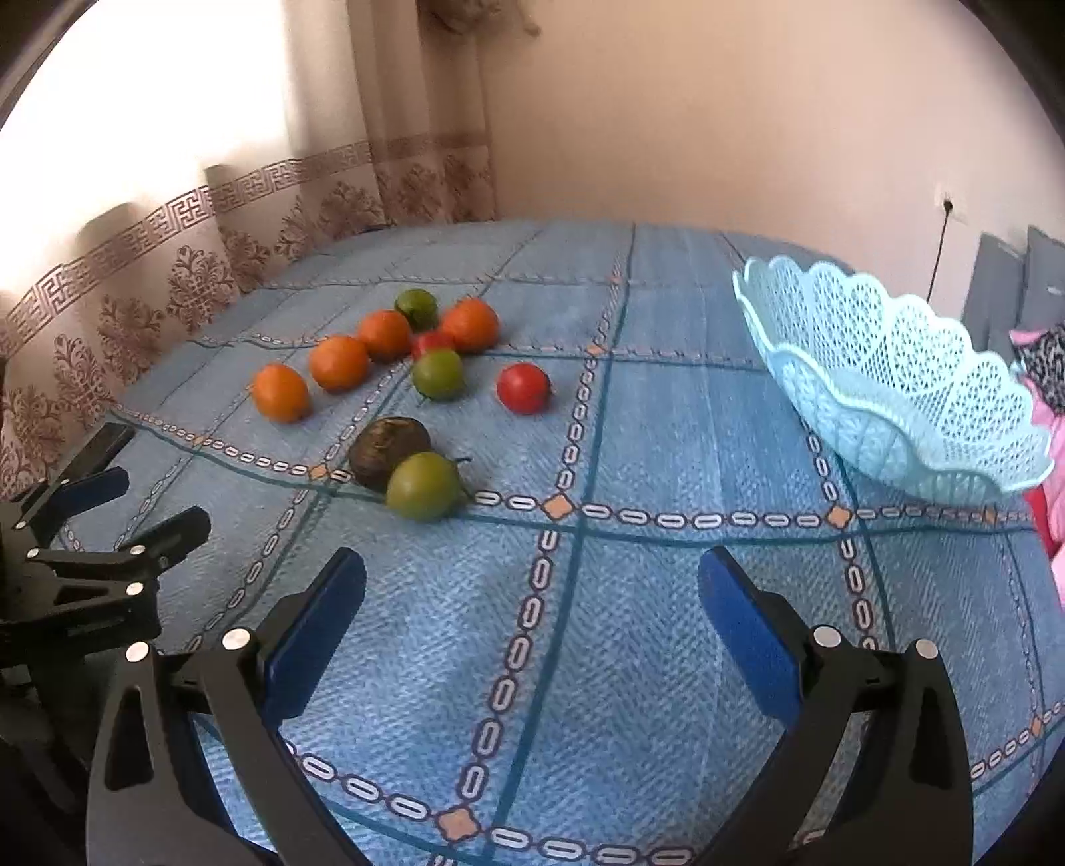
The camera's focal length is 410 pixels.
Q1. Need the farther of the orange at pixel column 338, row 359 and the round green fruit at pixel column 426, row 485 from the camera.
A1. the orange

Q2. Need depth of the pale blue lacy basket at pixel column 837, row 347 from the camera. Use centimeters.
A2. 21.9 cm

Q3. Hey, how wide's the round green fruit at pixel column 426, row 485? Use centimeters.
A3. 2.9 cm

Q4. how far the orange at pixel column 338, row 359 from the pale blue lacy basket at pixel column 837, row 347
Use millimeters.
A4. 338 mm

